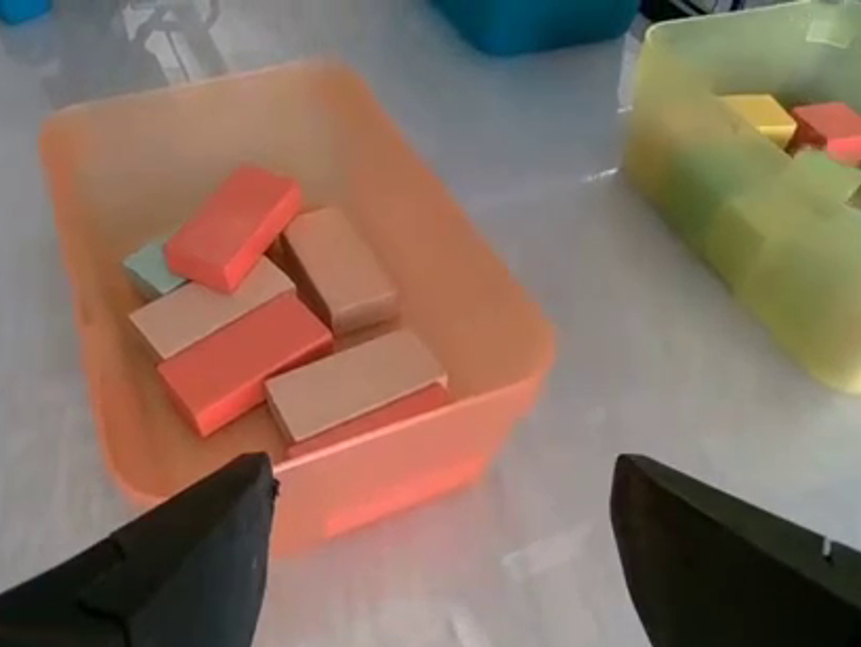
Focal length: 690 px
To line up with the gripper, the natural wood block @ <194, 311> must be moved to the right in this image.
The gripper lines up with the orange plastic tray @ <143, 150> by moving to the left.
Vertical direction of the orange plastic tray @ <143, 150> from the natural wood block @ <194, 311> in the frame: up
